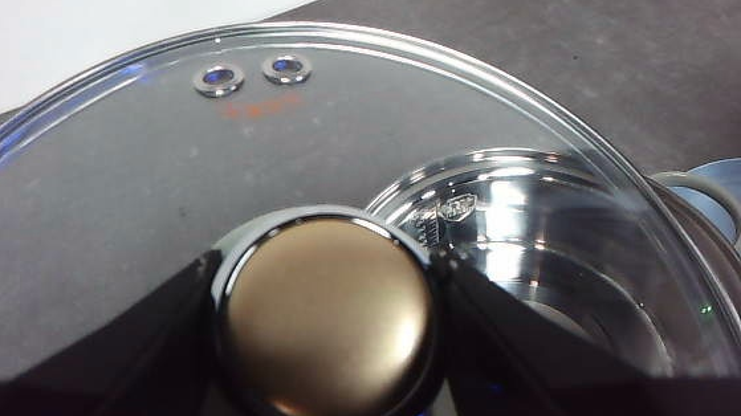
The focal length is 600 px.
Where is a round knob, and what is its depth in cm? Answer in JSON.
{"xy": [326, 322], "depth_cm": 10.6}
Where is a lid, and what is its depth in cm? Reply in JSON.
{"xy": [203, 131], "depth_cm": 20.1}
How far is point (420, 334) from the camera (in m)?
0.11
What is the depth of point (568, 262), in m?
0.18
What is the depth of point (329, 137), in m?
0.20
